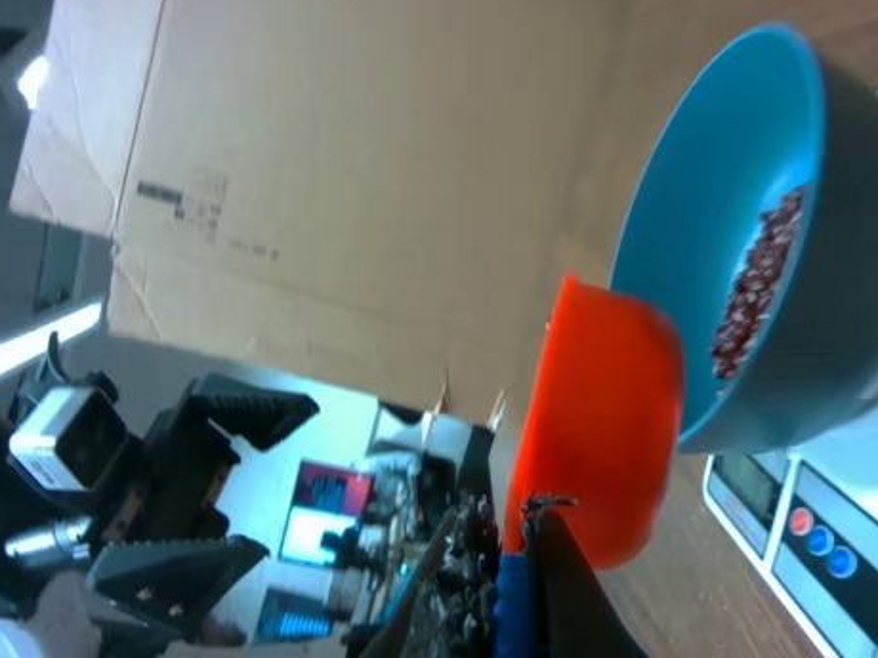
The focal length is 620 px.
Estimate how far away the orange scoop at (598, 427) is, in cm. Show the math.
Actual size: about 2.9 cm
Edges: (528, 411), (674, 444)
Size in the image = sqrt((674 - 528)^2 + (444 - 411)^2) = 150 px
Distance = focal length * actual size / size in the image = 620 * 2.9 / 150 = 12.0 cm
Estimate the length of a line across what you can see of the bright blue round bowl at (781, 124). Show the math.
Actual size: about 12.6 cm
Edges: (679, 448), (854, 80)
Size in the image = sqrt((854 - 679)^2 + (448 - 80)^2) = 407 px
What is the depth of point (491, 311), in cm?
108.6
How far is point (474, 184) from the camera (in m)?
1.016
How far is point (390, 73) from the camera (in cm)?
94.3
